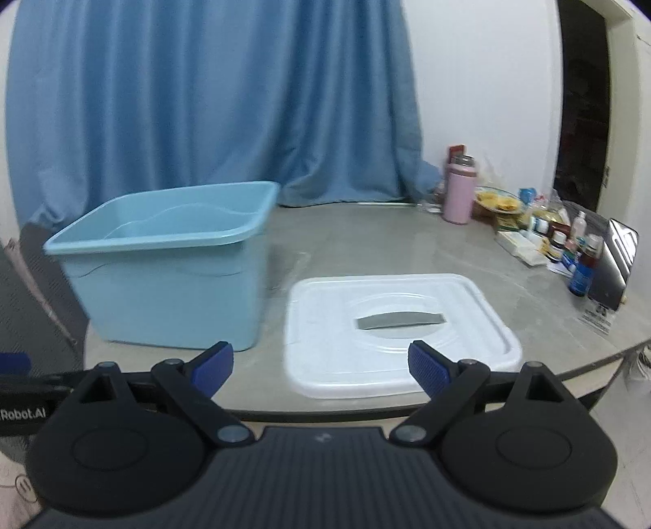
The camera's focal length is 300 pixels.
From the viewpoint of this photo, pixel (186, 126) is 79.5 centimeters away.
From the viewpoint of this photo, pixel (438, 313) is 41.6 centimeters away.
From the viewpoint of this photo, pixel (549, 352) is 33.6 centimeters away.
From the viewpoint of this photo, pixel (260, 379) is 32.9 centimeters away.
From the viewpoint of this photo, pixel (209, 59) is 67.0 centimeters away.
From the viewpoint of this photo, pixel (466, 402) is 6.7 centimeters away.
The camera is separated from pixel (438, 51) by 71.8 centimeters.
